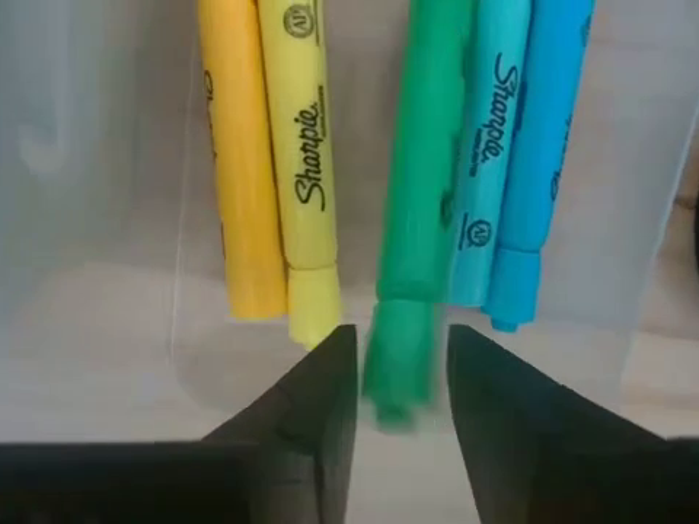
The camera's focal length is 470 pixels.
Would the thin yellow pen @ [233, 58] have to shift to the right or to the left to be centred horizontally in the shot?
right
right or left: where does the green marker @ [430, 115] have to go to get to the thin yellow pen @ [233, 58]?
left
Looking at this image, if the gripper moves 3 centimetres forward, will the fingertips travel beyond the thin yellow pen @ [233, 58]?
no
